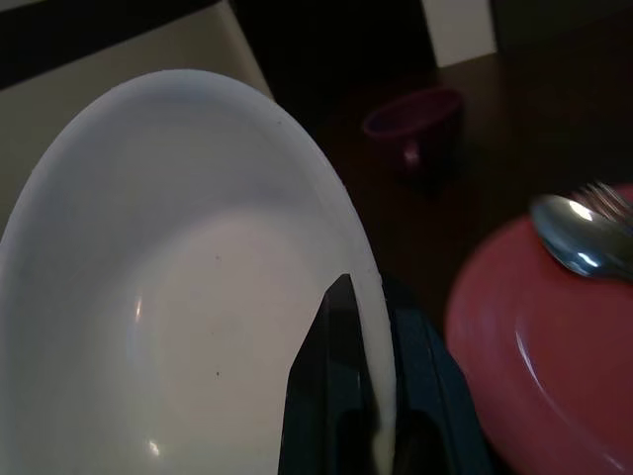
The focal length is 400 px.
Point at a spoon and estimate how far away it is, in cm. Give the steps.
Location: (570, 237)
Edge pixels: (569, 268), (597, 214)
Apparent span = √((597 - 569)² + (268 - 214)²) = 61 px
True span ≈ 3.7 cm
Depth = focal length · true span / apparent span = 400 · 3.7 / 61 = 24.3 cm
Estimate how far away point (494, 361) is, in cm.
20.8
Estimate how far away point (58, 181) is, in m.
0.12
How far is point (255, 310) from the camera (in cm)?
12.7
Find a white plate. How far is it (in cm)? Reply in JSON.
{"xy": [183, 228], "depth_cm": 14.0}
